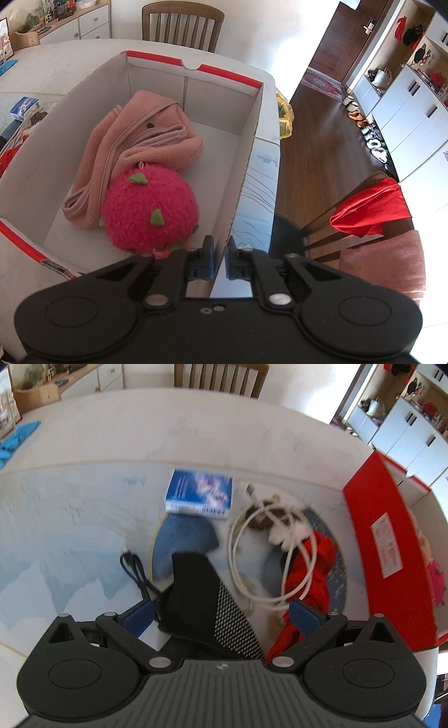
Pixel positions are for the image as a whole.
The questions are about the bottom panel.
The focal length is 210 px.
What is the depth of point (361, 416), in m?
1.907
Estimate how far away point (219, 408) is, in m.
0.379
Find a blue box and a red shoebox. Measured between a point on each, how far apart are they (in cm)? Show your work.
Blue box: pixel (200, 493), depth ≈ 22.8 cm
Red shoebox: pixel (389, 548), depth ≈ 20.5 cm
Gap in the image plane ≈ 24.5 cm
Depth gap = 22.8 - 20.5 = 2.3 cm
Distance = √(gap in the image plane² + depth gap²) = √(24.5² + 2.3²) = 24.6 cm
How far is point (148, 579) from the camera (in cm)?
20.6
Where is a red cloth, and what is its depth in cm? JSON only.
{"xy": [320, 589], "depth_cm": 17.9}
